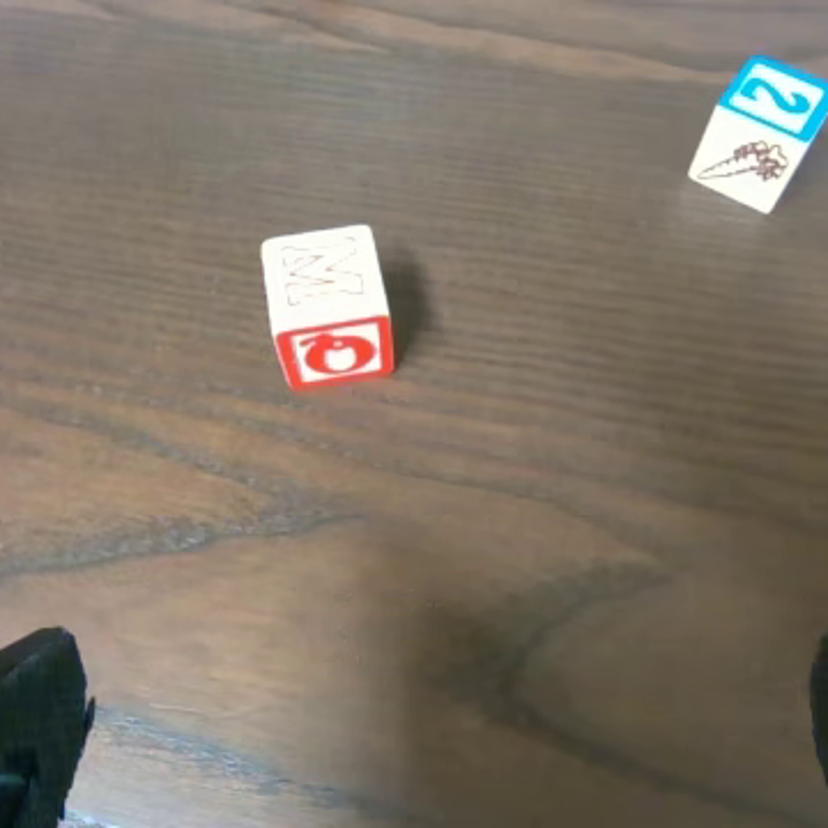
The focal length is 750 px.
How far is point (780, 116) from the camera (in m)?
0.22
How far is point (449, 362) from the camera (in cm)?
21.6
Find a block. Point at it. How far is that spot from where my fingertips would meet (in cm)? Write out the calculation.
Where the fingertips would meet: pixel (435, 685), depth: about 9.5 cm
Block: pixel (778, 102), depth: about 22.3 cm
Forward = object depth - fingertip depth = 22.3 - 9.5 = 12.8 cm
Right of the fingertips: about 10.3 cm
Down from the fingertips: about -12.8 cm
Straight-line distance = sqrt(forward^2 + right^2 + down^2) = sqrt(12.8^2 + 10.3^2 + (-12.8)^2) = 20.8 cm
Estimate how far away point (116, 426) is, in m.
0.21
